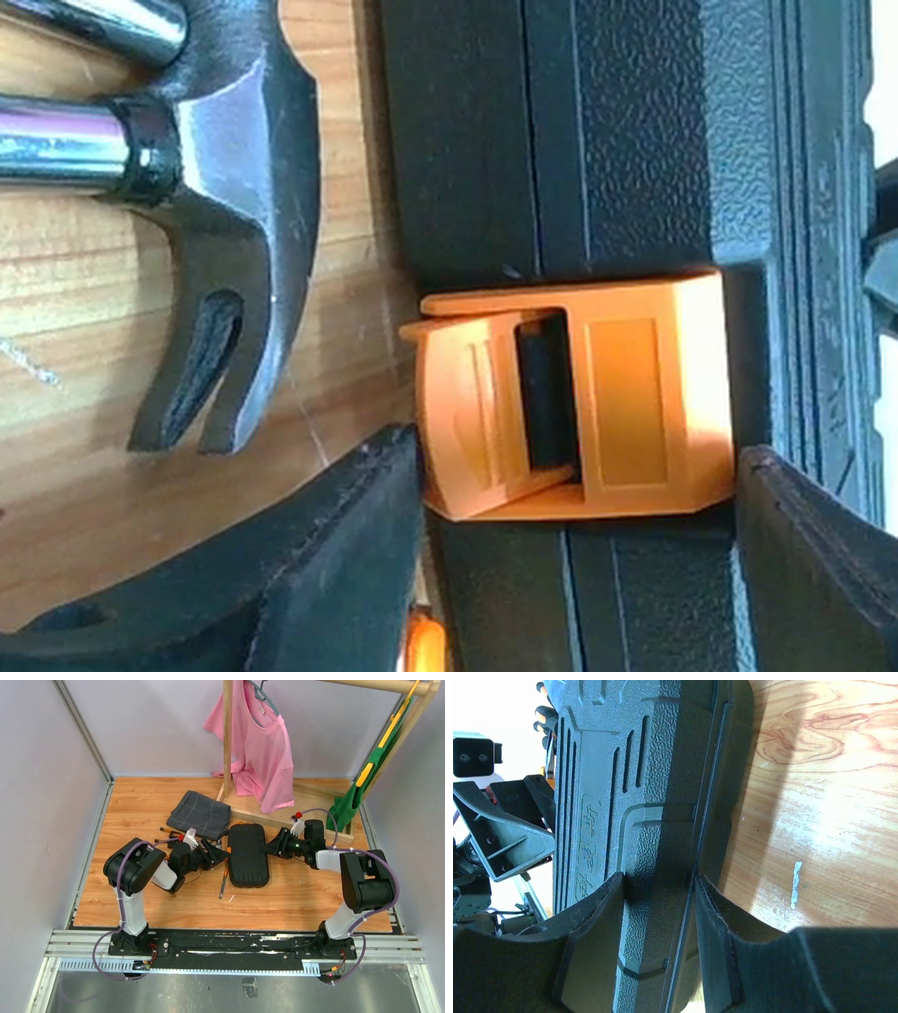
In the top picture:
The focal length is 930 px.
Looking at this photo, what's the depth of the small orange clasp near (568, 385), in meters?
About 0.148 m
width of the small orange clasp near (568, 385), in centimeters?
About 4.7 cm
